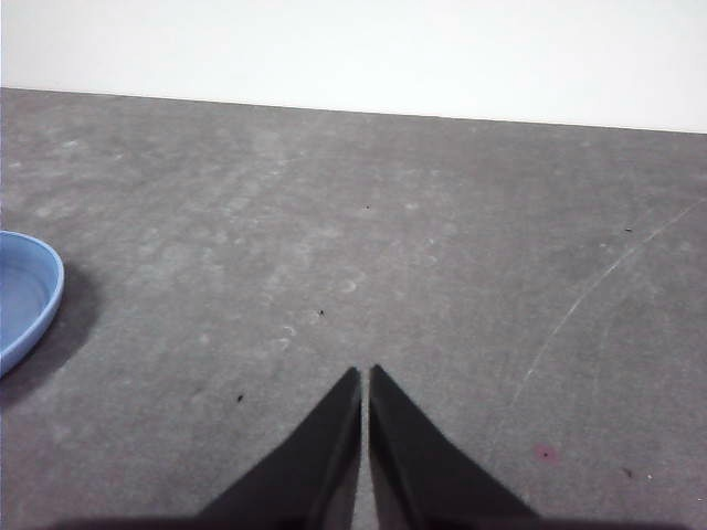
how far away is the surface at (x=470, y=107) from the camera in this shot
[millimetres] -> 665 mm
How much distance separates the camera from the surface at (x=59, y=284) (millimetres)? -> 308 mm
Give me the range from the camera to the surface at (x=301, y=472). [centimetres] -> 7.7 cm
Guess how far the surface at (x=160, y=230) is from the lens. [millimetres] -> 422 mm
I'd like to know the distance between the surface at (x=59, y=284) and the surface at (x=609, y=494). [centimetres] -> 32.2 cm
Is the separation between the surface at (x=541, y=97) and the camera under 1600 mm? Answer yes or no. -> yes
